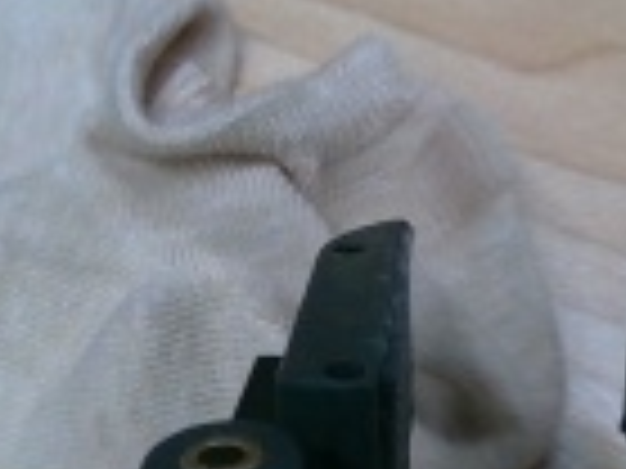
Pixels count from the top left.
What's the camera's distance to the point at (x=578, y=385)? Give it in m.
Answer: 0.110 meters
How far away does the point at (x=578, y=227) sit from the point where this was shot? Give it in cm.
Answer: 12.9 centimeters
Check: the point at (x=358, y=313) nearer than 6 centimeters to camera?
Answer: no
